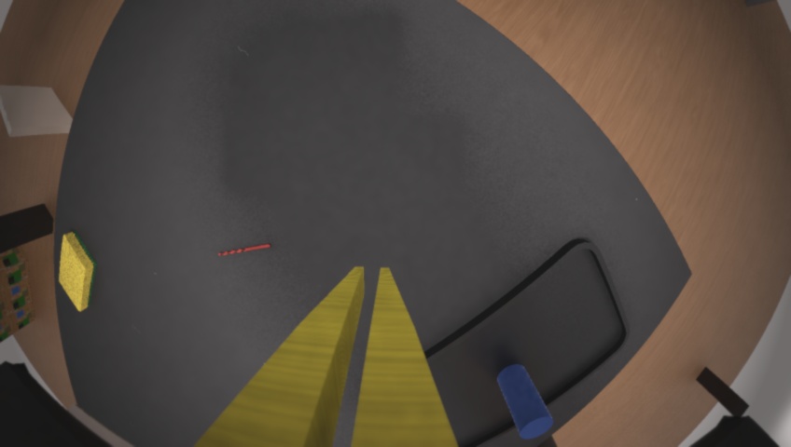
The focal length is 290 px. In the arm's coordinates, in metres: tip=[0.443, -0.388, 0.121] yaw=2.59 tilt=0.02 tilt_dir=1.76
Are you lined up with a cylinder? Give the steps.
Cylinder: at (524, 402)
Going straight down, the gripper lands at: (381, 224)
Offset right in the image: about 0.133 m
Offset up in the image: about -0.153 m
Image right, in the arm's axes = (cos(yaw), sin(yaw)) = (cos(2.59), sin(2.59)) = (-0.852, 0.524)
Image up, in the arm's axes = (-sin(yaw), cos(yaw)) = (-0.524, -0.852)
Move = offset right * image right + offset up * image up = 0.133 * (-0.852, 0.524) + (-0.153) * (-0.524, -0.852) = (-0.033, 0.200) m
Target = tip + move = (0.443, -0.388) + (-0.033, 0.200) = (0.410, -0.188) m
Length of the move = sqrt((-0.033)^2 + 0.200^2) = 0.203 m
Lined up (within 0.02 m)? 0.203 >= 0.02, so no
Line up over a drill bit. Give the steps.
Drill bit: at (246, 249)
Going straight down, the gripper lands at: (381, 224)
Offset right in the image: about -0.120 m
Offset up in the image: about -0.024 m
Image right, in the arm's axes = (cos(yaw), sin(yaw)) = (cos(2.59), sin(2.59)) = (-0.852, 0.524)
Image up, in the arm's axes = (-sin(yaw), cos(yaw)) = (-0.524, -0.852)
Move = offset right * image right + offset up * image up = -0.120 * (-0.852, 0.524) + (-0.024) * (-0.524, -0.852) = (0.115, -0.042) m
Target = tip + move = (0.443, -0.388) + (0.115, -0.042) = (0.558, -0.430) m
Length of the move = sqrt(0.115^2 + (-0.042)^2) = 0.122 m
Lined up before the move (within 0.02 m)? 0.122 >= 0.02, so no
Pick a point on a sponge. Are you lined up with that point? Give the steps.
Sponge: at (76, 270)
Going straight down, the gripper lands at: (381, 224)
Offset right in the image: about -0.416 m
Offset up in the image: about -0.066 m
Image right, in the arm's axes = (cos(yaw), sin(yaw)) = (cos(2.59), sin(2.59)) = (-0.852, 0.524)
Image up, in the arm's axes = (-sin(yaw), cos(yaw)) = (-0.524, -0.852)
Move = offset right * image right + offset up * image up = -0.416 * (-0.852, 0.524) + (-0.066) * (-0.524, -0.852) = (0.389, -0.162) m
Target = tip + move = (0.443, -0.388) + (0.389, -0.162) = (0.832, -0.550) m
Length of the move = sqrt(0.389^2 + (-0.162)^2) = 0.421 m
Lined up (within 0.02 m)? 0.421 >= 0.02, so no
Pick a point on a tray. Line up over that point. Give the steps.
Tray: at (534, 335)
Going straight down, the gripper lands at: (381, 224)
Offset right in the image: about 0.155 m
Offset up in the image: about -0.113 m
Image right, in the arm's axes = (cos(yaw), sin(yaw)) = (cos(2.59), sin(2.59)) = (-0.852, 0.524)
Image up, in the arm's axes = (-sin(yaw), cos(yaw)) = (-0.524, -0.852)
Move = offset right * image right + offset up * image up = 0.155 * (-0.852, 0.524) + (-0.113) * (-0.524, -0.852) = (-0.073, 0.177) m
Target = tip + move = (0.443, -0.388) + (-0.073, 0.177) = (0.370, -0.211) m
Length of the move = sqrt((-0.073)^2 + 0.177^2) = 0.191 m
Lined up before the move (within 0.02 m)? 0.191 >= 0.02, so no
